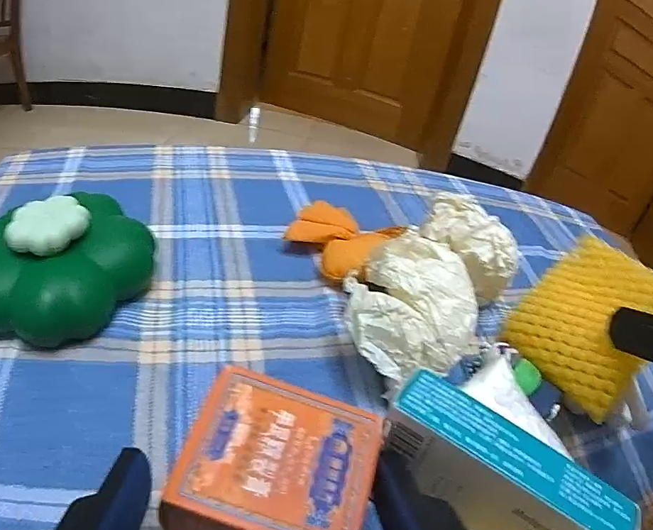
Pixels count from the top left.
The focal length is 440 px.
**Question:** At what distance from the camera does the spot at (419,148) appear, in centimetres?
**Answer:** 194.6 cm, roughly.

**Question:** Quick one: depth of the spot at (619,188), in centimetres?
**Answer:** 190.7 cm, roughly.

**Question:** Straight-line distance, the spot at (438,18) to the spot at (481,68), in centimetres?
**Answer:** Close to 31.1 cm.

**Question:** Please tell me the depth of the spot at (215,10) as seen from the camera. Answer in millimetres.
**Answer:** The depth is 1499 mm.

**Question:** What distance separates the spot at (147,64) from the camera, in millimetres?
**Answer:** Looks like 1657 mm.

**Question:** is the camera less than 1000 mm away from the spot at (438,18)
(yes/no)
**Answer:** no

